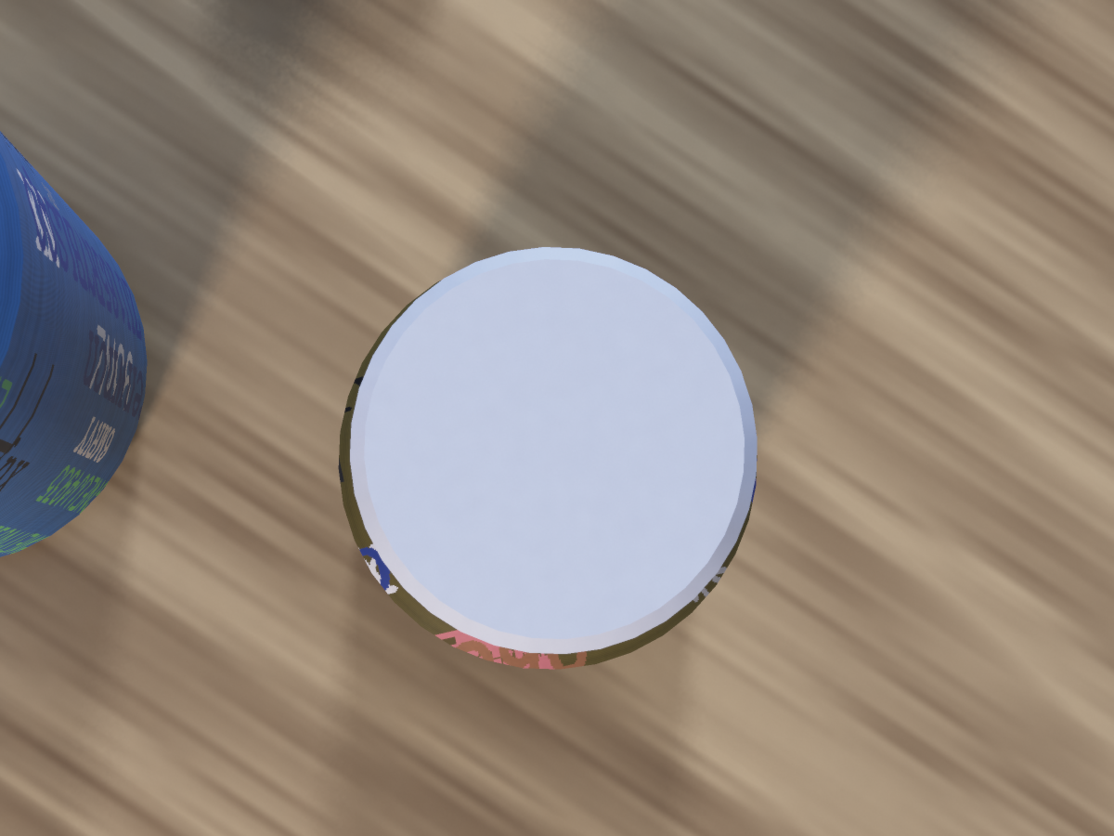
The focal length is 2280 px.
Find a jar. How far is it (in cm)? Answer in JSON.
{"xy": [549, 458], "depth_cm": 30.7}
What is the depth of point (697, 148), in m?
0.417
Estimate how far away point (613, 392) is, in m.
0.308
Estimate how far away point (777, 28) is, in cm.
41.9
